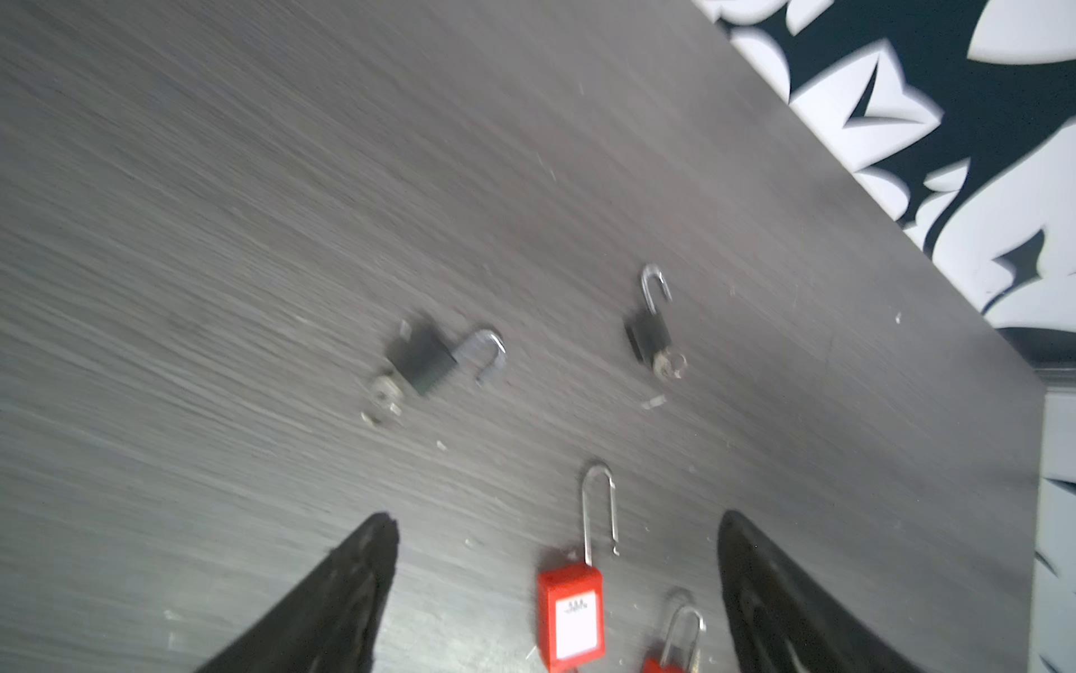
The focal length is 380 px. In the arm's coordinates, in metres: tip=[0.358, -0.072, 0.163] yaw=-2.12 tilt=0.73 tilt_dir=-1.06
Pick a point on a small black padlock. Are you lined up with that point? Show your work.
Small black padlock: at (648, 330)
Spot straight below the gripper: (450, 447)
Error right in the image ≈ 0.142 m
Error up in the image ≈ 0.073 m
Image right, in the arm's axes = (cos(yaw), sin(yaw)) = (cos(-2.12), sin(-2.12)) = (-0.522, -0.853)
Image up, in the arm's axes = (-sin(yaw), cos(yaw)) = (0.853, -0.522)
Move = error right · image right + error up · image up = 0.142 · (-0.522, -0.853) + 0.073 · (0.853, -0.522) = (-0.012, -0.159) m
New position = tip + move = (0.358, -0.072) + (-0.012, -0.159) = (0.346, -0.231) m
Distance to move = √((-0.012)² + (-0.159)²) = 0.159 m
Lined up (within 0.02 m)? 0.159 ≥ 0.02, so no
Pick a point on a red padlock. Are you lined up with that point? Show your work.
Red padlock: at (569, 587)
Spot straight below the gripper: (450, 447)
Error right in the image ≈ 0.074 m
Error up in the image ≈ -0.083 m
Image right, in the arm's axes = (cos(yaw), sin(yaw)) = (cos(-2.12), sin(-2.12)) = (-0.522, -0.853)
Image up, in the arm's axes = (-sin(yaw), cos(yaw)) = (0.853, -0.522)
Move = error right · image right + error up · image up = 0.074 · (-0.522, -0.853) + (-0.083) · (0.853, -0.522) = (-0.109, -0.020) m
New position = tip + move = (0.358, -0.072) + (-0.109, -0.020) = (0.249, -0.092) m
Distance to move = √((-0.109)² + (-0.020)²) = 0.111 m
Lined up (within 0.02 m)? 0.111 ≥ 0.02, so no
